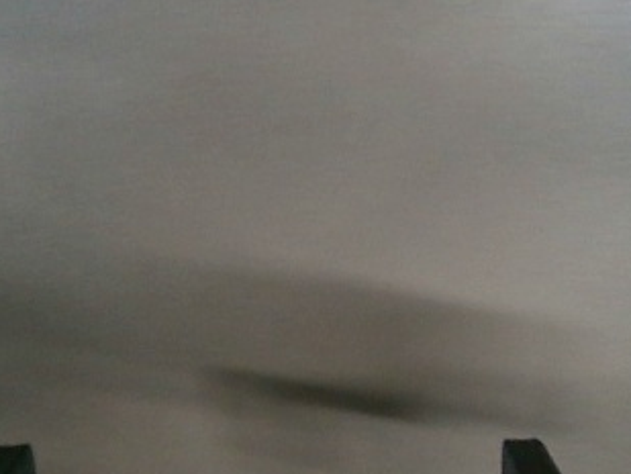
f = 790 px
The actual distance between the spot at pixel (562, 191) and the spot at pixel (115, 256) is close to 10 centimeters.
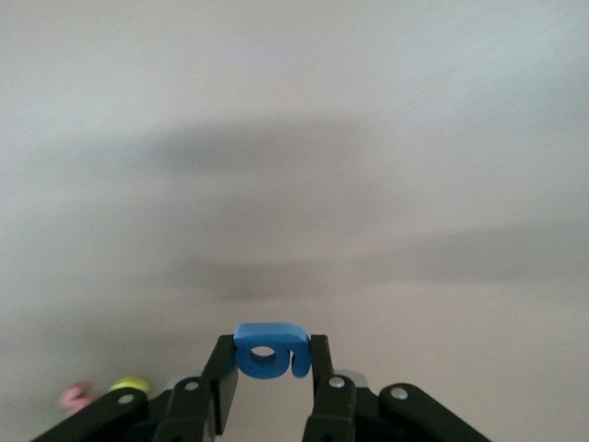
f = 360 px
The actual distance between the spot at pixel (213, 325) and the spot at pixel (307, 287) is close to 8 centimeters.
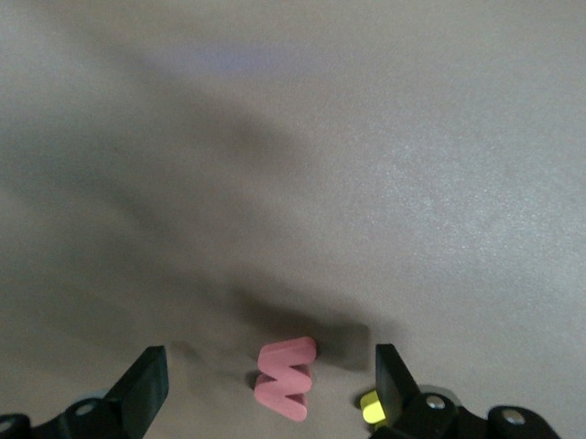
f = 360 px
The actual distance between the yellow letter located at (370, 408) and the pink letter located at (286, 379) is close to 4 centimeters.
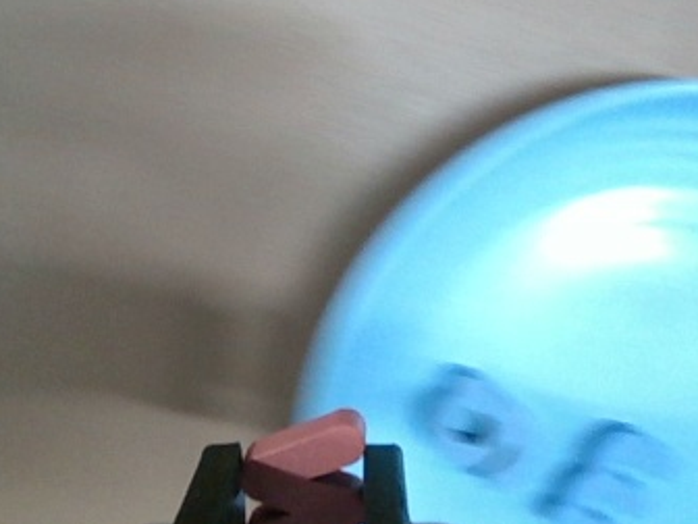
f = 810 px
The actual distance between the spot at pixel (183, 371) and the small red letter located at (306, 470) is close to 8 centimeters.
